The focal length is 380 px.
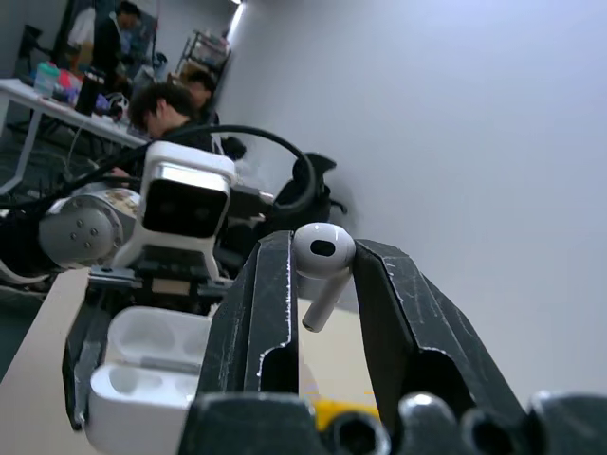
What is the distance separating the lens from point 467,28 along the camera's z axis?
106.4 centimetres

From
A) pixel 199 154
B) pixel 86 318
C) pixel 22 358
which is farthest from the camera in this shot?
pixel 22 358

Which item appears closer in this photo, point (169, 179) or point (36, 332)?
point (169, 179)

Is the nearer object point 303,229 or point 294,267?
point 294,267

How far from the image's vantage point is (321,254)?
0.097 m

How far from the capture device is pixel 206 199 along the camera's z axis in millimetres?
191

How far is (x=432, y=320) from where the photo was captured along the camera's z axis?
63mm

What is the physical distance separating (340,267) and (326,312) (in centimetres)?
2.6

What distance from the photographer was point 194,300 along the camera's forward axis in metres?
0.194

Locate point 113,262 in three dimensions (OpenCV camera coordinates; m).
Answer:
(-0.106, 0.020, 0.213)

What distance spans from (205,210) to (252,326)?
0.144 metres

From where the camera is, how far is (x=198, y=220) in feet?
0.657

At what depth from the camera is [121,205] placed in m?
0.268

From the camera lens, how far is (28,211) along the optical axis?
28.6cm

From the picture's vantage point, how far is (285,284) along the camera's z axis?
69 millimetres

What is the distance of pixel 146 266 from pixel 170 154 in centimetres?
5.8

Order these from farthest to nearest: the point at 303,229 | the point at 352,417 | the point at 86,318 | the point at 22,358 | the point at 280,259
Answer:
1. the point at 22,358
2. the point at 86,318
3. the point at 303,229
4. the point at 280,259
5. the point at 352,417

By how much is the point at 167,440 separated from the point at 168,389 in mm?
17

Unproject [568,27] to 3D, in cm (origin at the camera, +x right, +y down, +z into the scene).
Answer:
(57.6, -42.5, 79.9)

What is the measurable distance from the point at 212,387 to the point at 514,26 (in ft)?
3.750

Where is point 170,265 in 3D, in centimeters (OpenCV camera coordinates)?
(-6.7, 2.1, 19.6)

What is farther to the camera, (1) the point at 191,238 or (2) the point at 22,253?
(2) the point at 22,253

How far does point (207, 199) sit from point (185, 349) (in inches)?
2.87
